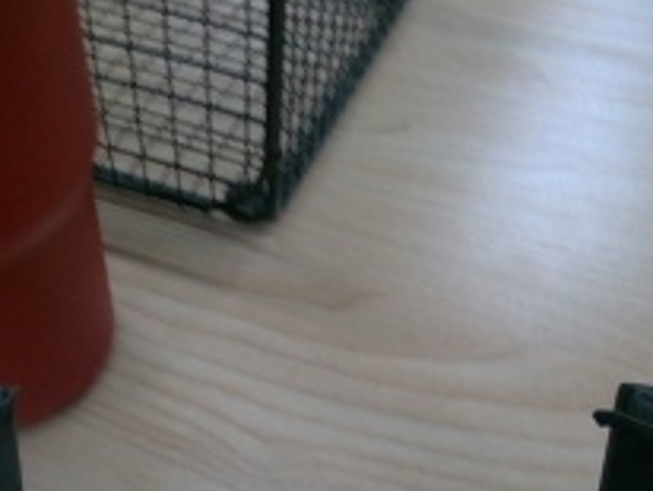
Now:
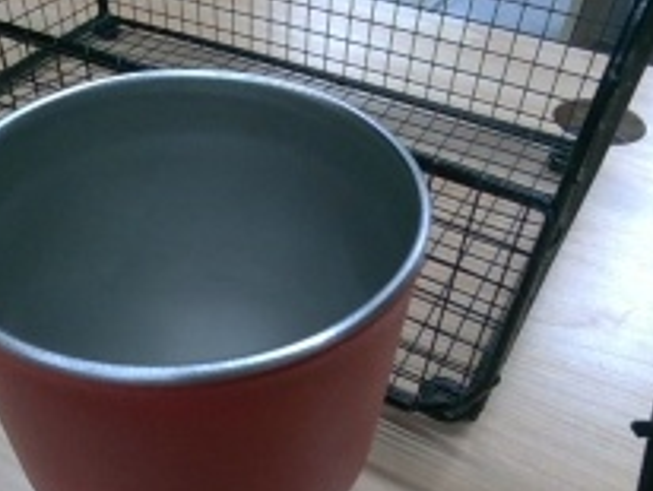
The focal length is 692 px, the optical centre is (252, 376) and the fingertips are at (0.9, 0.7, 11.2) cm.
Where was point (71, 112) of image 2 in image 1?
out of view
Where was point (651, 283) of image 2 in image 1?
[461, 89]
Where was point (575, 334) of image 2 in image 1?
[385, 138]
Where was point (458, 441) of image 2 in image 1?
[261, 239]
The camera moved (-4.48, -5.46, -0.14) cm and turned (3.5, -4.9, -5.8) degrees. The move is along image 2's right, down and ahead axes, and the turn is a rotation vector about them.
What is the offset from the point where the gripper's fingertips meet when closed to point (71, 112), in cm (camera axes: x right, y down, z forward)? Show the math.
Match in image 1: out of view, so can't triangulate
Depth by eye ~ 14.1 cm
Right of the camera = (x - centre x) * depth / focal length = (71 - 252) * 14.1 / 692 = -3.7 cm
Down from the camera = (y - centre y) * depth / focal length = (112 - 376) * 14.1 / 692 = -5.4 cm
Offset = (right, down, depth) - fingertips = (-3.7, -5.4, 14.1) - (0.9, 0.7, 11.2) = (-4.6, -6.1, 2.9) cm
Would the fingertips close on that exact spot? no
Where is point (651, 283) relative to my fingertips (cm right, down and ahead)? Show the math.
Match in image 1: (461, 89)
Lens distortion: small
With the camera's turn undone = (461, 89) rotated by (-3.5, 4.9, 5.8) degrees = (548, 155)
Parallax in y = 155 - 283 = -128 px
Pixels from centre = 155 - 376 = -221 px
Depth = (focal length * move down - pixels from centre * move ahead) / parallax = (692 * (-5.46) - (-221) * (-0.14)) / (-128) = (-3778.32 - 30.94) / (-128) = -3809.26 / (-128) = 29.8 cm
Right of the camera = (x - centre x) * depth / focal length = (651 - 252) * 29.8 / 692 = 17.2 cm
Down from the camera = (y - centre y) * depth / focal length = (283 - 376) * 29.8 / 692 = -4.0 cm
Offset = (right, down, depth) - fingertips = (17.2, -4.0, 29.8) - (0.9, 0.7, 11.2) = (16.3, -4.7, 18.6) cm
Would the fingertips close on that exact spot? no
